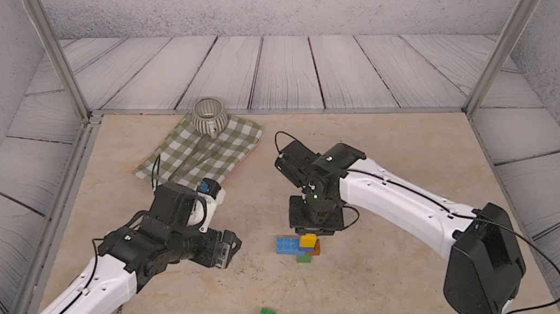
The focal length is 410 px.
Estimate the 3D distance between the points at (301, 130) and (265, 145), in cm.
12.8
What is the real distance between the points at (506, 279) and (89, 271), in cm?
52.2
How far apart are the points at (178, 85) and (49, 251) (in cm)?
55.4
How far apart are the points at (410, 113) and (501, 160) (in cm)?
27.4
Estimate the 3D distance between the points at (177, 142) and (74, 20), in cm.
41.1
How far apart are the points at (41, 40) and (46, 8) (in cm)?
8.0
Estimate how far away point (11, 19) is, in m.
0.92
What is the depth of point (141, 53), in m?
1.11
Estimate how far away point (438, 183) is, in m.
1.07
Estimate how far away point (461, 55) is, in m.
1.13
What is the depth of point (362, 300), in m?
0.87
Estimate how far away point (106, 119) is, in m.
1.23
